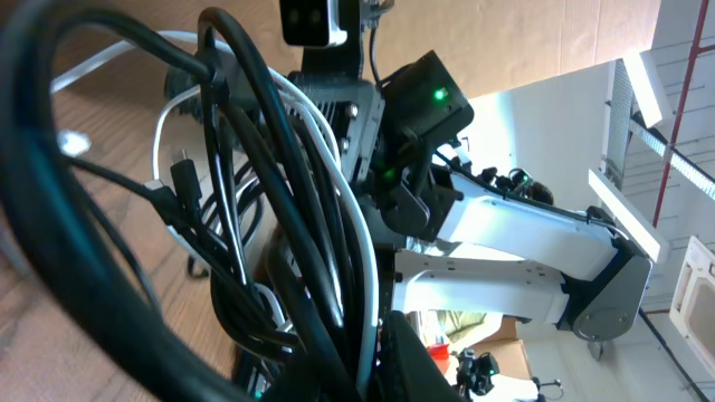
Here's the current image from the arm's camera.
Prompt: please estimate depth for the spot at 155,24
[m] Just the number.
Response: 0.37

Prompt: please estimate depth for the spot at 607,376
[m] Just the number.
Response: 3.67

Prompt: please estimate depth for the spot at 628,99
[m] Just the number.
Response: 3.15

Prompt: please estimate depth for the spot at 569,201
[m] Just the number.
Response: 3.98

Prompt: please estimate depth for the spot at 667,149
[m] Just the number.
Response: 2.83

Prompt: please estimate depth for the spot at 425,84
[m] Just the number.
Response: 0.30

